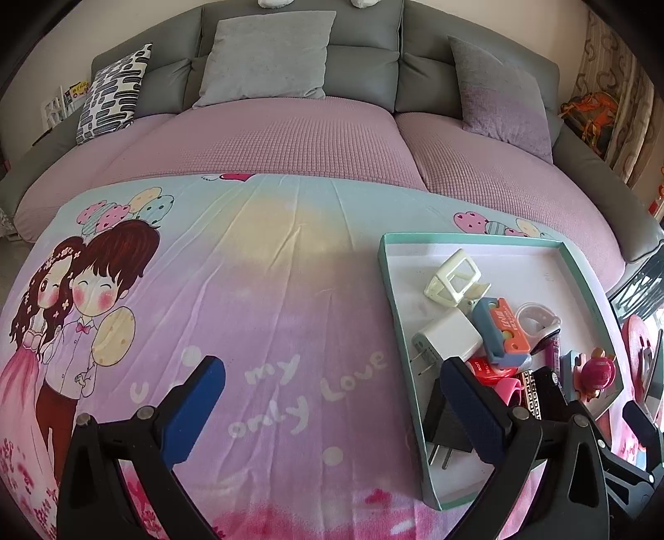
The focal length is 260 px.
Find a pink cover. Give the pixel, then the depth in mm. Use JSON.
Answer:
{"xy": [265, 141], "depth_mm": 399}

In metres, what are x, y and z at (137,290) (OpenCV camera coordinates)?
(-0.198, 0.004, 0.206)

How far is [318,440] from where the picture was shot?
0.155 meters

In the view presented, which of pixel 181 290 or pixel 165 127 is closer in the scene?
pixel 181 290

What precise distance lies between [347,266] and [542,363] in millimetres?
228

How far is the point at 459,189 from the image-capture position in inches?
15.52

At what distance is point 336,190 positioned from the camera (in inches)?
12.24

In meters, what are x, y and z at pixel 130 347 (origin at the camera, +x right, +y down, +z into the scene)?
(-0.183, 0.056, 0.176)

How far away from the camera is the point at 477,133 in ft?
1.846

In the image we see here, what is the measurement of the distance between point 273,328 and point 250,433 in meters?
0.086

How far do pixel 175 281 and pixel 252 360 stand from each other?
0.377 ft

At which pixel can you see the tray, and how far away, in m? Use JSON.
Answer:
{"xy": [469, 237], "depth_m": 0.239}

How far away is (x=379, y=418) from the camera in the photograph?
0.166 m

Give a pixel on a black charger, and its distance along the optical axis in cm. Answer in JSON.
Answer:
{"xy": [446, 420], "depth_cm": 14.0}

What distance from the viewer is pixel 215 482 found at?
127 mm

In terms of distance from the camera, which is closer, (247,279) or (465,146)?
(247,279)

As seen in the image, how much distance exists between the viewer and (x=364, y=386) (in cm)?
18.0

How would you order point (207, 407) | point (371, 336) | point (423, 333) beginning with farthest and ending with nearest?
point (371, 336), point (423, 333), point (207, 407)

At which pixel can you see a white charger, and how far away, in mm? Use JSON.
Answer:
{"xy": [448, 337], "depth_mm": 173}

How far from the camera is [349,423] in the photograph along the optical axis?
0.163 m

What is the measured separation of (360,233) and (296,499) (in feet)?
0.821
